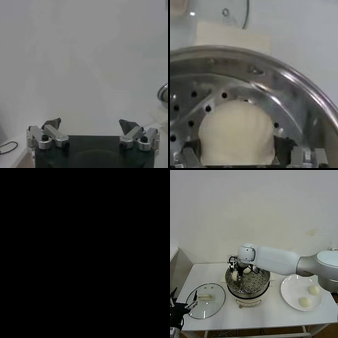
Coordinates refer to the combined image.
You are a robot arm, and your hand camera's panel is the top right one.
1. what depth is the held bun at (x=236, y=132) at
224 mm
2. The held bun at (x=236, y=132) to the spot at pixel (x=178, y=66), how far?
89 mm
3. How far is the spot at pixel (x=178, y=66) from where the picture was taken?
234 mm
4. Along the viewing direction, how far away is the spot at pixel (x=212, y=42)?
226 mm
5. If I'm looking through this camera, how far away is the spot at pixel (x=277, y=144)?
225 mm
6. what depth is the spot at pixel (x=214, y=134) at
221 mm
